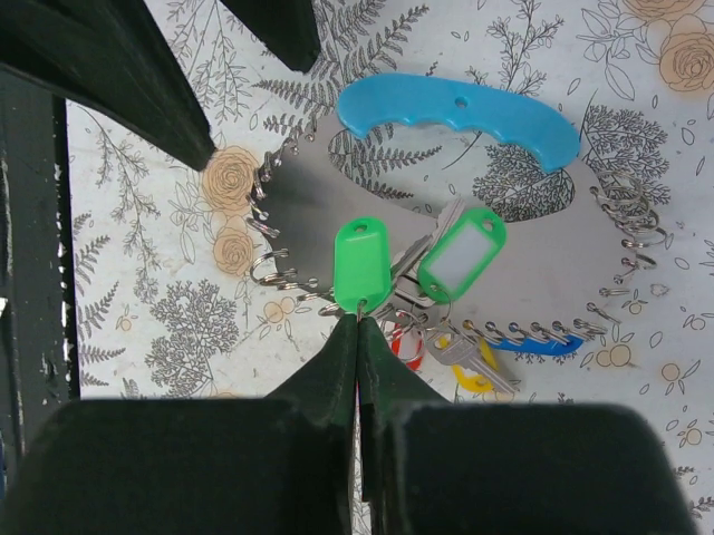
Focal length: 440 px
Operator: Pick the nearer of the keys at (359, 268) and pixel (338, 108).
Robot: I'd say the keys at (359, 268).
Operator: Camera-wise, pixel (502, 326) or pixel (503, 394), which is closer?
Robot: pixel (502, 326)
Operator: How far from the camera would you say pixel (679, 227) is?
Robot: Looks like 206 millimetres.
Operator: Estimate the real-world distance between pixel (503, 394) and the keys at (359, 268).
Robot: That's roughly 118 millimetres.
